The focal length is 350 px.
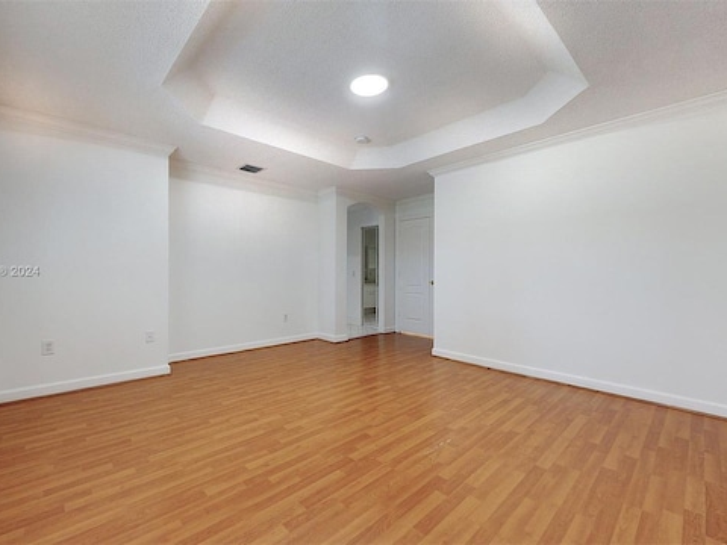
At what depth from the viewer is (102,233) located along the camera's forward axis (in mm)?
3034

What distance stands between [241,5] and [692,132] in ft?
11.3

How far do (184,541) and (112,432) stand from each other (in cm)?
127

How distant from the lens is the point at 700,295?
294 cm

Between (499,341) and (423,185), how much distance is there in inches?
96.7

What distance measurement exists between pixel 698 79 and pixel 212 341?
506 centimetres

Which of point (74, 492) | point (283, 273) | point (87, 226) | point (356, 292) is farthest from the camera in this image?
point (356, 292)

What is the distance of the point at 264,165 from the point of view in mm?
4132

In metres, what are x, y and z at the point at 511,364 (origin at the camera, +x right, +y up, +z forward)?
(1.54, -0.98, 3.91)

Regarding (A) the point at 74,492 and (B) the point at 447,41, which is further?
(B) the point at 447,41

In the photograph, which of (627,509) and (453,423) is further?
(453,423)

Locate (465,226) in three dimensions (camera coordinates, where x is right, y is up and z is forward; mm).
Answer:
(1182, 551, 4311)

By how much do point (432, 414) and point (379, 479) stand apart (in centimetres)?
97

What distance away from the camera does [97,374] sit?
3.01 m

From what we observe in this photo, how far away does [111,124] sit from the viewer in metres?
2.91

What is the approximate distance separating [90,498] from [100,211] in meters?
2.53

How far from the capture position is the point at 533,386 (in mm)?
3448

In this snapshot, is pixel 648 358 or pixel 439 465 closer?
pixel 439 465

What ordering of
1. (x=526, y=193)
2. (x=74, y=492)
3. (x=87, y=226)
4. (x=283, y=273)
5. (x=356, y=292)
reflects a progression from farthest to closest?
(x=356, y=292) > (x=283, y=273) > (x=526, y=193) > (x=87, y=226) > (x=74, y=492)

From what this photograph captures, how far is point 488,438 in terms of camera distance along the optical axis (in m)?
2.35

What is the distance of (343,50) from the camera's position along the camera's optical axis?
92.2 inches

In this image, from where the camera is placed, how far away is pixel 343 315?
5.45 meters

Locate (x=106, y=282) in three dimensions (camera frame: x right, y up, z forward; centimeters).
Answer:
(-246, -10, 307)
